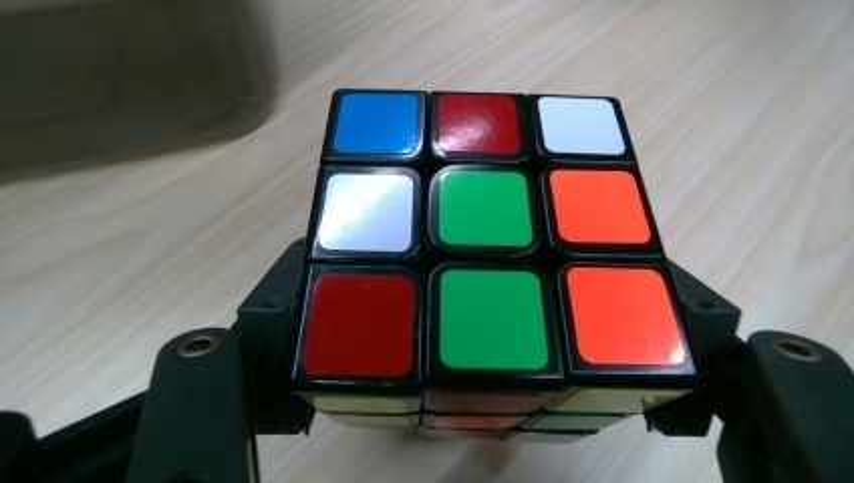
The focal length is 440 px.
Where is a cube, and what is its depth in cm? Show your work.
Pixel: (484, 236)
Opposite edges: (307, 257), (668, 273)
Apparent span = √((668 - 307)² + (273 - 257)²) = 361 px
Physical span ≈ 5.4 cm
Depth = focal length · physical span / apparent span = 440 · 5.4 / 361 = 6.6 cm
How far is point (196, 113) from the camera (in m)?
0.187
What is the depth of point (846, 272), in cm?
15.0
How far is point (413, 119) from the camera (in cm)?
7.9
